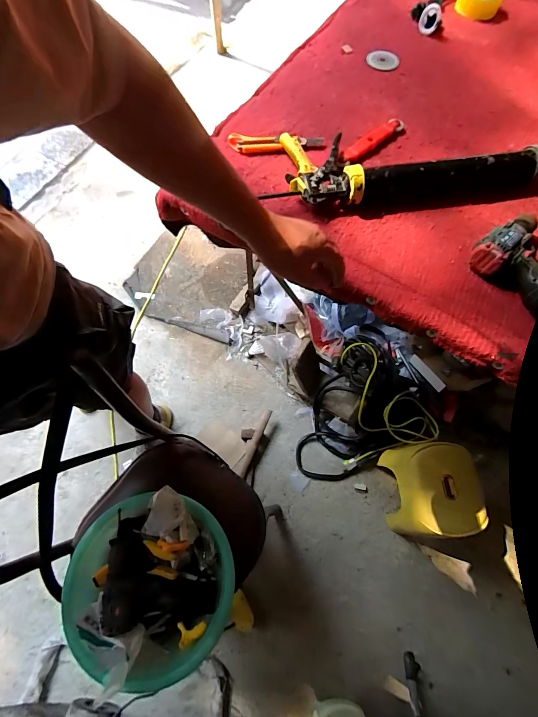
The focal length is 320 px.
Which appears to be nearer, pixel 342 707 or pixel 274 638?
pixel 342 707

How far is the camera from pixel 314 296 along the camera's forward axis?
1.326 meters

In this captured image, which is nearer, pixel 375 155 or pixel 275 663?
pixel 375 155

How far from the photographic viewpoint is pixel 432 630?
3.549ft

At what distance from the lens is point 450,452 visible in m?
1.070

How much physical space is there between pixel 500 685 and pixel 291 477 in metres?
0.911

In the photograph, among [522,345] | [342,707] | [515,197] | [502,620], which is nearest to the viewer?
[522,345]

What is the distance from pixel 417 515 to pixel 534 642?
23.37 inches

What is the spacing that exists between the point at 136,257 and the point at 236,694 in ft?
5.533

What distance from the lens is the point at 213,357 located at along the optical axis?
136.9cm

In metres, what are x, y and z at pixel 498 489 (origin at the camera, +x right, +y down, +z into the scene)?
(0.880, 0.501, 1.243)

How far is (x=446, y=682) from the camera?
40.94 inches

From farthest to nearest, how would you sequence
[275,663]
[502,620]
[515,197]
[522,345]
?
[502,620], [275,663], [515,197], [522,345]

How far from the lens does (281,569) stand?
1.148 meters

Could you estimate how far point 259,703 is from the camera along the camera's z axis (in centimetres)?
98.9

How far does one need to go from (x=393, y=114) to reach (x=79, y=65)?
709 mm

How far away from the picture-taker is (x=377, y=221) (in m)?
0.605

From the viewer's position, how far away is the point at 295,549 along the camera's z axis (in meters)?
1.135

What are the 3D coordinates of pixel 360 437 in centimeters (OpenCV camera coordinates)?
(33.4, 28.9, 118.1)

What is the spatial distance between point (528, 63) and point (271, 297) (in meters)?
1.003

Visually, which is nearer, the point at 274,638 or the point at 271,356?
the point at 274,638

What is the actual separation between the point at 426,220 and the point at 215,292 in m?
1.028

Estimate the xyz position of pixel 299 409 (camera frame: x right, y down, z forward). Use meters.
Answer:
(0.123, 0.205, 1.297)
